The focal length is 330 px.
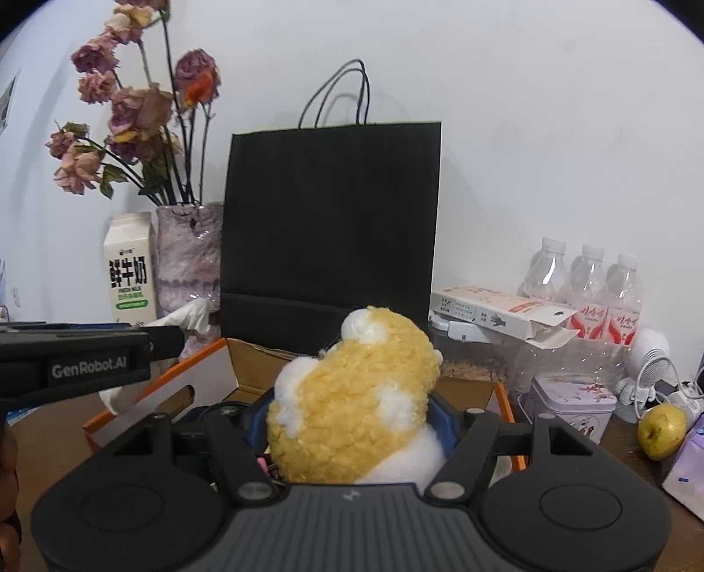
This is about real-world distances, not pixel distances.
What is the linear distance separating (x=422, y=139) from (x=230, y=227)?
0.238 meters

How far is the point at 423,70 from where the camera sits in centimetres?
34.5

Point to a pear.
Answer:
[662,431]

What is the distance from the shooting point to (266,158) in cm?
33.0

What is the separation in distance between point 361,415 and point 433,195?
0.812 ft

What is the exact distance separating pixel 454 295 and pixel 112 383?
0.320 metres

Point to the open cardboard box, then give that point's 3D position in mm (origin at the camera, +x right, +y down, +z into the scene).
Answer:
(211, 374), at (-168, 68, 356)

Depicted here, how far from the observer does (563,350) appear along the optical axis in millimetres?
359

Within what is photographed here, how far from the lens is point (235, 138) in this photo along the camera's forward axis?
0.333 meters

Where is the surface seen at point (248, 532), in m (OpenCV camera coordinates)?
(-0.017, 0.035, 0.043)

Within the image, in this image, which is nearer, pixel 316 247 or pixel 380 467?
pixel 380 467

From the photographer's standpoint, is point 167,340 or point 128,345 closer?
point 128,345

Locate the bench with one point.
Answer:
[48, 435]

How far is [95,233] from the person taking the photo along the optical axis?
1.895 ft

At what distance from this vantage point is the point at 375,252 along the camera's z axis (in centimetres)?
32.3

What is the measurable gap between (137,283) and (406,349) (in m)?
0.415

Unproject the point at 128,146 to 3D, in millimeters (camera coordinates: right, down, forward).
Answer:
(-259, -197, 271)

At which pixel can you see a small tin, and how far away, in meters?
(572, 404), 0.287 meters

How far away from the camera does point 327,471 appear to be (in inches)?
3.52

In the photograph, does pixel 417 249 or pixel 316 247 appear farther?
pixel 316 247

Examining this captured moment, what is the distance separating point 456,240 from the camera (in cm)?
40.8
